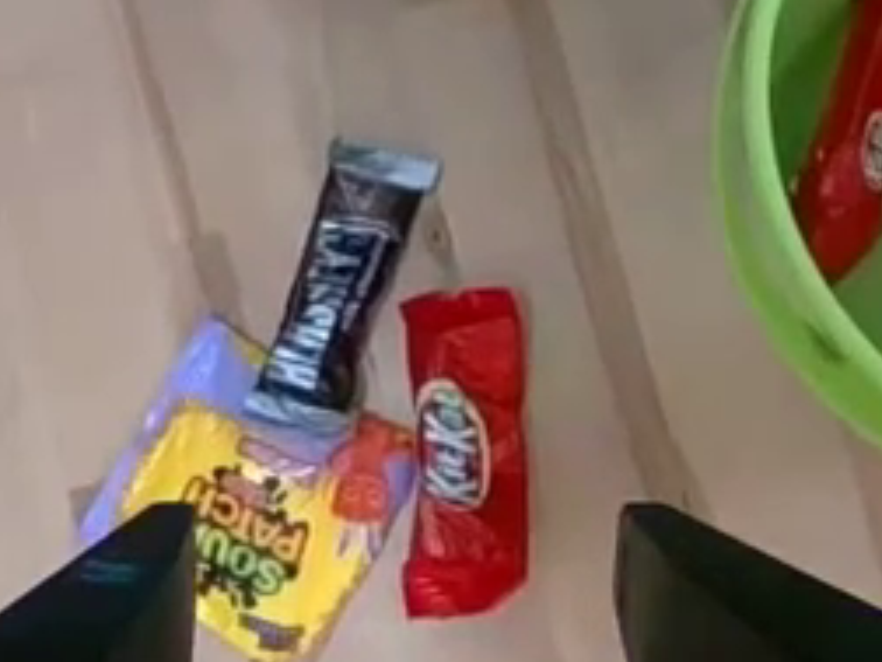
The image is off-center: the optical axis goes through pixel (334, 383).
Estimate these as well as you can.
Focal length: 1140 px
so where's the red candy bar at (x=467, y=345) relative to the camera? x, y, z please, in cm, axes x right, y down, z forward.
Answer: (3.8, -0.8, 31.0)
